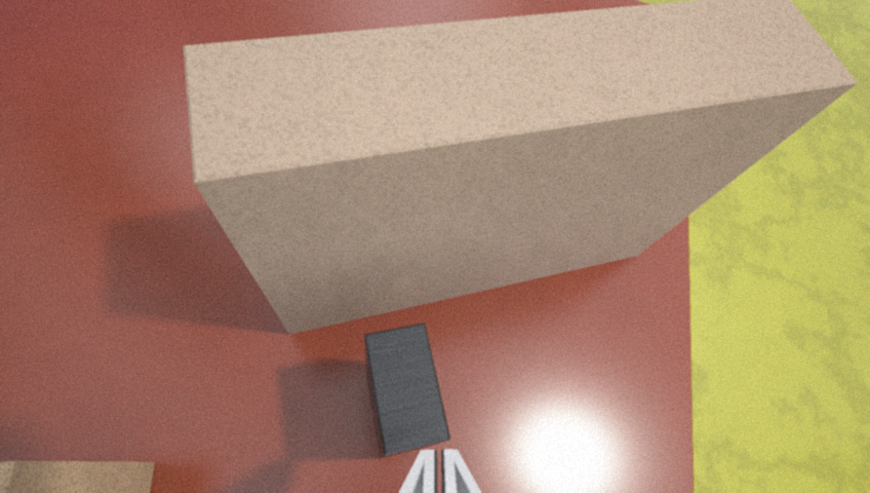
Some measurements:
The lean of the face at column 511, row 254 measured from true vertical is 0°.
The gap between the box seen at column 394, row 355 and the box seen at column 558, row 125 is 2.9 cm.
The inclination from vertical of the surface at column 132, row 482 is 0°.
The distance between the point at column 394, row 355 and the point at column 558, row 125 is 9.1 cm.
